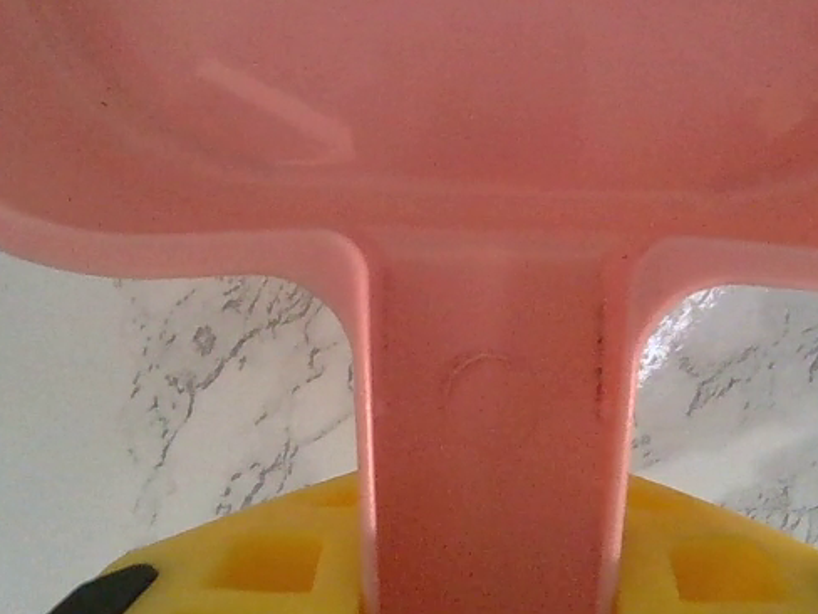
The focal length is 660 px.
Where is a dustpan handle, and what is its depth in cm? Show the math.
Pixel: (497, 378)
Edge pixels: (362, 470), (626, 470)
Apparent size = 626 − 362 = 264 px
Physical size ≈ 2.4 cm
Depth = focal length × physical size ÷ apparent size = 660 × 2.4 ÷ 264 = 6.0 cm
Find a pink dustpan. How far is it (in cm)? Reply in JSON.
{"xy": [505, 124], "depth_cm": 9.4}
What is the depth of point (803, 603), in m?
0.059
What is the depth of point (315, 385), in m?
0.123
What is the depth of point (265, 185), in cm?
9.1
